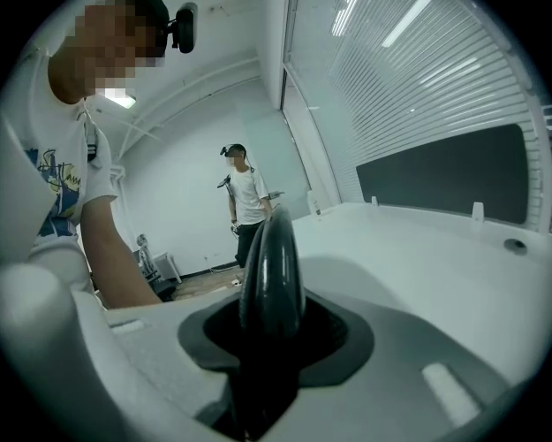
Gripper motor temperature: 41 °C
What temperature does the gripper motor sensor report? 41 °C
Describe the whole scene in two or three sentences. A wide fisheye camera looks across a white table in a bright room with white walls and ceiling lights. A person in a printed white T-shirt with a device on their head is close on the left, and a second person in a white T-shirt and dark trousers is further back. On the right are a glass panel with horizontal stripes and a dark panel along the table's edge.
How far is point x=180, y=224 to the distance at x=249, y=194, in m? 1.93 m
How far does the distance at x=249, y=194 lie from the point of view of this shot, in m? 1.46 m
What's the z-distance of point x=180, y=224 from the camera, in m? 2.38 m
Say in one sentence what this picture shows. A fisheye view over a white table shows a dark gripper part in front, a person in a white T-shirt close by on the left, and another person standing further back in a white room.
how far away is point x=230, y=278 from the camera in this shot
(in m) 2.05 m
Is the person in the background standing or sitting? Standing
